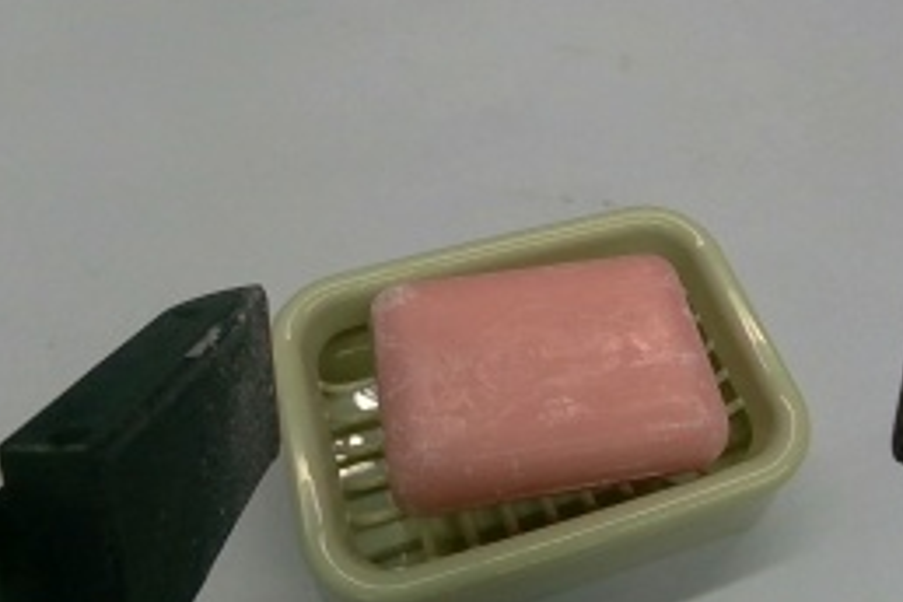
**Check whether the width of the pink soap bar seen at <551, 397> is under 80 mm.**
Yes.

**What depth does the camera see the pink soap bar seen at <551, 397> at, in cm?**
16.6

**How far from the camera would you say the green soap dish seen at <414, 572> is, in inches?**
6.2

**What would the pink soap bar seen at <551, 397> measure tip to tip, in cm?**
7.3

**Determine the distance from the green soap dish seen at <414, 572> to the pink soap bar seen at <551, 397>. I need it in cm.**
4.6

